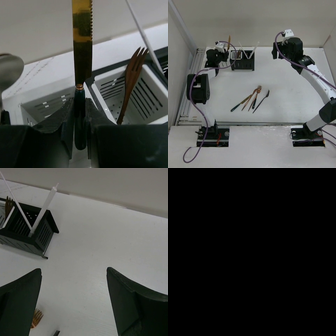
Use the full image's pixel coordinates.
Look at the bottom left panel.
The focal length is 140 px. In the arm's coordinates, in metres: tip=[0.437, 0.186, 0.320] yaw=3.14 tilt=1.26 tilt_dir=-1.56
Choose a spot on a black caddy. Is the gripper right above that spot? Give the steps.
Black caddy: at (44, 235)
Going straight down, the gripper lands at: (83, 295)
Gap right in the picture ≈ -0.106 m
Gap up in the picture ≈ 0.166 m
Picture right, in the arm's axes = (cos(yaw), sin(yaw)) = (cos(3.14), sin(3.14)) = (-1.000, 0.002)
Picture up, in the arm's axes = (-sin(yaw), cos(yaw)) = (-0.002, -1.000)
Move = gap right · picture right + gap up · picture up = -0.106 · (-1.000, 0.002) + 0.166 · (-0.002, -1.000) = (0.106, -0.166) m
Goal = tip + move = (0.437, 0.186) + (0.106, -0.166) = (0.543, 0.020) m
Length of the move = √(0.106² + (-0.166)²) = 0.197 m
Lined up (within 0.02 m)? 0.197 ≥ 0.02, so no
